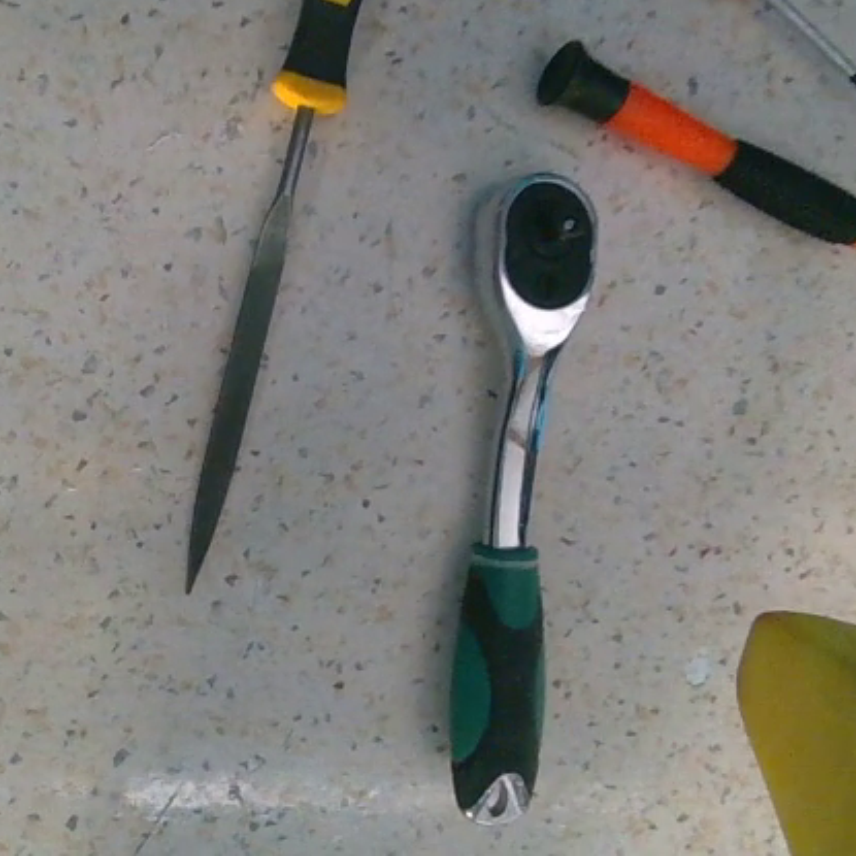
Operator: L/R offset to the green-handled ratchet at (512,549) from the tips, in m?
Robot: That's 0.042 m right.
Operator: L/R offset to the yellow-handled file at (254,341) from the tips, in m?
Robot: That's 0.020 m left.
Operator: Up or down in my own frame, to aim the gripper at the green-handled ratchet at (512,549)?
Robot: You'd move down.
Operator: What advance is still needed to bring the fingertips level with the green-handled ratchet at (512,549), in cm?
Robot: It's 8.3 cm.
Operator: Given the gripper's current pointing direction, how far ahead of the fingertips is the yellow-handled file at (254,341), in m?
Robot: Close to 0.100 m.
